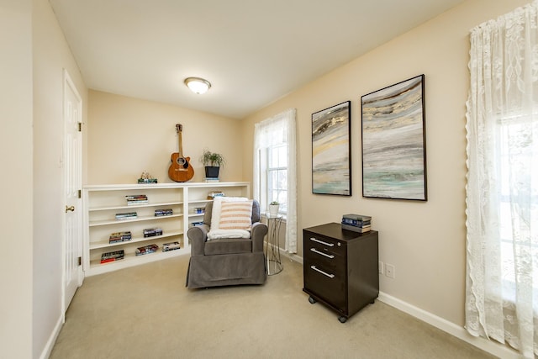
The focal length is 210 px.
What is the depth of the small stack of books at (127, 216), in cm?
294.5
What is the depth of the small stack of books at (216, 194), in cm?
372.2
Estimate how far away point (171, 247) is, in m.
3.203
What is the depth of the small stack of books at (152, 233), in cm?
311.8
